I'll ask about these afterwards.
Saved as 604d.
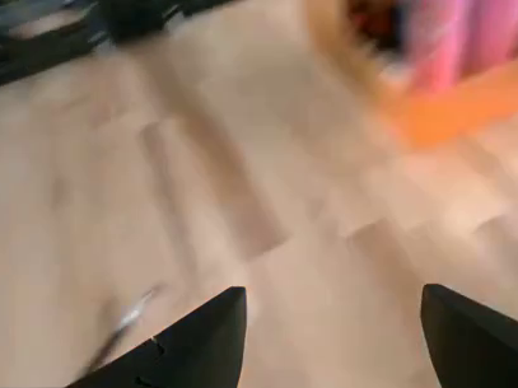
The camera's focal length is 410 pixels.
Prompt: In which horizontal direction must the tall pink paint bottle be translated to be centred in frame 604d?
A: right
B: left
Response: B

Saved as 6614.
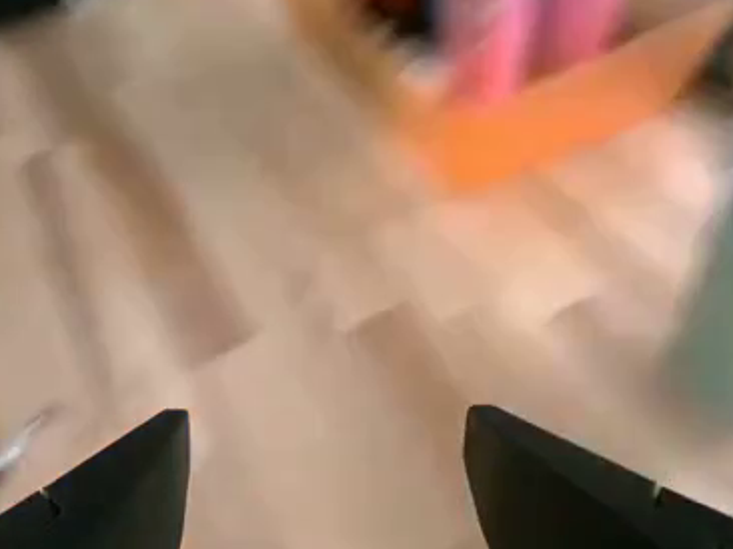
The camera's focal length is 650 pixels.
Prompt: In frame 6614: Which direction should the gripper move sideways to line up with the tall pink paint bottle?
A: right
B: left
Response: A

